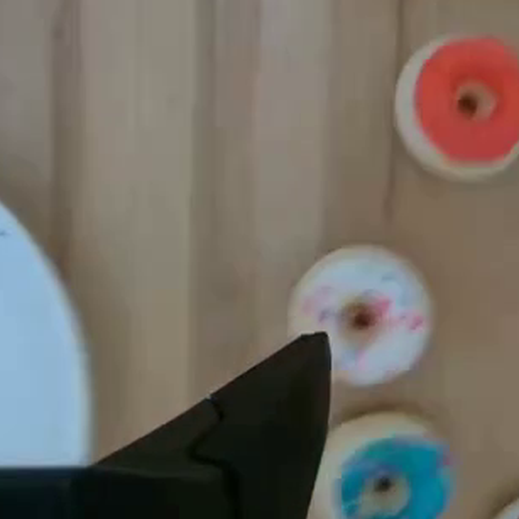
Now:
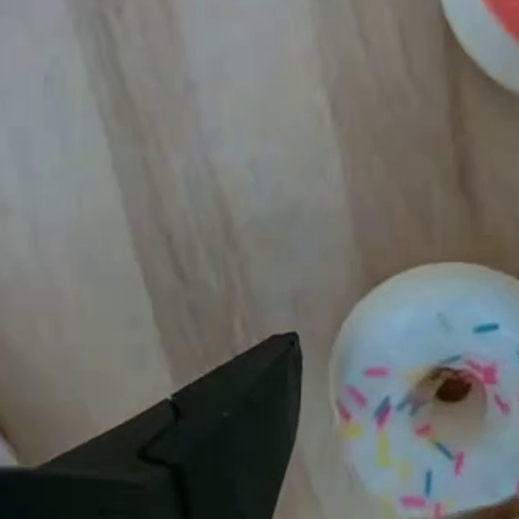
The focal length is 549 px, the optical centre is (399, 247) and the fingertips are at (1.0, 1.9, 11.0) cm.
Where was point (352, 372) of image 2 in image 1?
[309, 290]
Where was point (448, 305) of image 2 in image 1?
[368, 266]
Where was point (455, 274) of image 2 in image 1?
[375, 251]
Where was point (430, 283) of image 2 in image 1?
[361, 253]
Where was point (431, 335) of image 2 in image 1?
[357, 277]
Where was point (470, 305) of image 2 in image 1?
[380, 268]
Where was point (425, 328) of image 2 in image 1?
[354, 276]
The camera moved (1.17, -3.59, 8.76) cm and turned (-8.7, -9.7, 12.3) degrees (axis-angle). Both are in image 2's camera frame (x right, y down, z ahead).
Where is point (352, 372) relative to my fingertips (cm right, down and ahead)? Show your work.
In image 1: (309, 290)
Lens distortion: small
Corrected for the turn = (309, 290) rotated by (8.7, 9.7, -12.3) degrees = (404, 215)
Disparity in y = 215 - 372 = -157 px
Pixels from centre = 215 - 247 = -32 px
Depth = (focal length * move down - pixels from centre * move ahead) / disparity = (549 * (-3.59) - (-32) * 8.76) / (-157) = (-1970.91 - (-280.32)) / (-157) = -1690.59 / (-157) = 10.8 cm
Right of the camera = (x - centre x) * depth / focal length = (352 - 399) * 10.8 / 549 = -0.9 cm
Down from the camera = (y - centre y) * depth / focal length = (372 - 247) * 10.8 / 549 = 2.5 cm
From the fingertips = (right, down, depth) - fingertips = (-0.9, 2.5, 10.8) - (1.0, 1.9, 11.0) = (-1.9, 0.6, -0.2) cm
Between the fingers? yes
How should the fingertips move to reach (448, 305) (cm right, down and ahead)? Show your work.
In image 1: (368, 266)
Lens distortion: small
Corrected for the turn = (368, 266) rotated by (8.7, 9.7, -12.3) degrees = (457, 179)
Disparity in y = 179 - 305 = -126 px
Pixels from centre = 179 - 247 = -68 px
Depth = (focal length * move down - pixels from centre * move ahead) / disparity = (549 * (-3.59) - (-68) * 8.76) / (-126) = (-1970.91 - (-595.68)) / (-126) = -1375.23 / (-126) = 10.9 cm
Right of the camera = (x - centre x) * depth / focal length = (448 - 399) * 10.9 / 549 = 1.0 cm
Down from the camera = (y - centre y) * depth / focal length = (305 - 247) * 10.9 / 549 = 1.2 cm
From the fingertips = (right, down, depth) - fingertips = (1.0, 1.2, 10.9) - (1.0, 1.9, 11.0) = (0.0, -0.7, -0.1) cm
Between the fingers? yes
